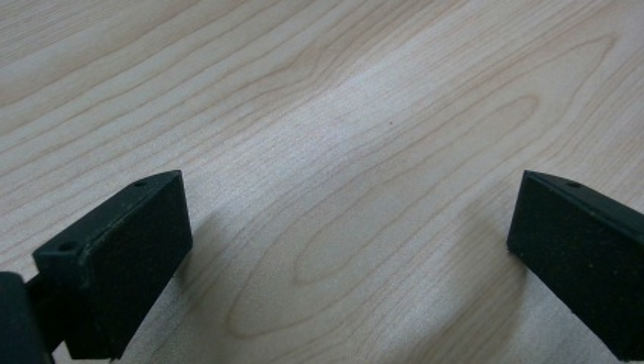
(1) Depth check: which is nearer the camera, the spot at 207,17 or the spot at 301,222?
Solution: the spot at 301,222
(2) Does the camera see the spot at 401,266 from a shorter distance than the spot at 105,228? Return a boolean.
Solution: false
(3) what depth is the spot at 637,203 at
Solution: about 10.1 cm
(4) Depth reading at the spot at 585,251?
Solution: about 6.5 cm
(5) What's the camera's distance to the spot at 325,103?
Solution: about 11.5 cm
